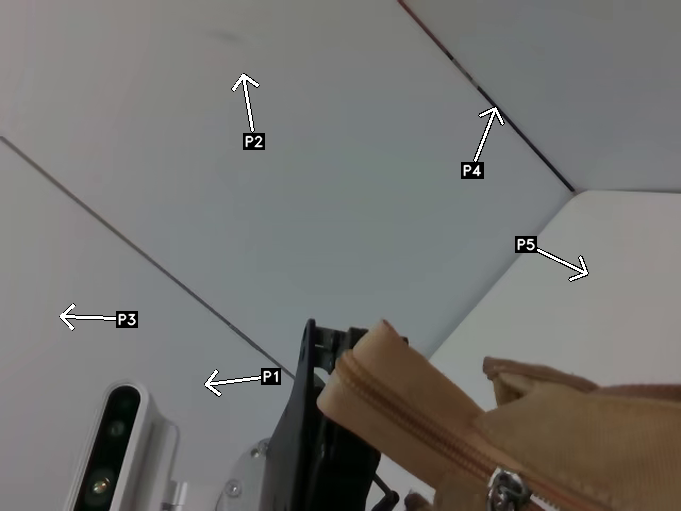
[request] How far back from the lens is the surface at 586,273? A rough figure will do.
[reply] 0.66m
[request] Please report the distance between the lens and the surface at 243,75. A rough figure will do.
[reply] 0.69m
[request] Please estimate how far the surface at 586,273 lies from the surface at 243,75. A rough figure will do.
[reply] 0.41m
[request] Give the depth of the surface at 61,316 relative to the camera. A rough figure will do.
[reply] 0.68m
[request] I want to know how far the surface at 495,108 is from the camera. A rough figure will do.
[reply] 0.76m
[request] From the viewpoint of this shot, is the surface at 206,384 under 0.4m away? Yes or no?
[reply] No
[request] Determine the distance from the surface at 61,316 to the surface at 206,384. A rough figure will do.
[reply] 0.17m
